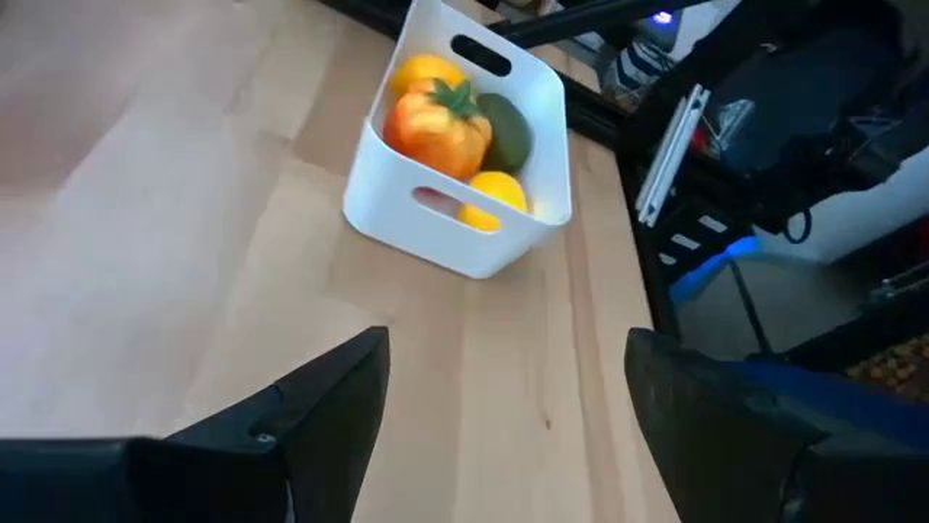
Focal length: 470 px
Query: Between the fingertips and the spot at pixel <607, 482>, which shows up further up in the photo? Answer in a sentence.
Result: The fingertips are further up in the photo.
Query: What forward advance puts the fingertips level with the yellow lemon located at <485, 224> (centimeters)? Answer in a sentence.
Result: Counting only the direction the gripper points, the yellow lemon located at <485, 224> is ahead of the jaw tips by 20.7 cm.
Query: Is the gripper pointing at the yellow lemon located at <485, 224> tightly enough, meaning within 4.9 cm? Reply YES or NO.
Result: YES
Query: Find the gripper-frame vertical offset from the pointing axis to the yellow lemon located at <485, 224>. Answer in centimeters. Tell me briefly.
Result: Shift 2.5 cm down.
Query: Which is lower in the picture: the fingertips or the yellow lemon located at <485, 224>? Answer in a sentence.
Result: In the picture, the fingertips appear lower than the yellow lemon located at <485, 224>.
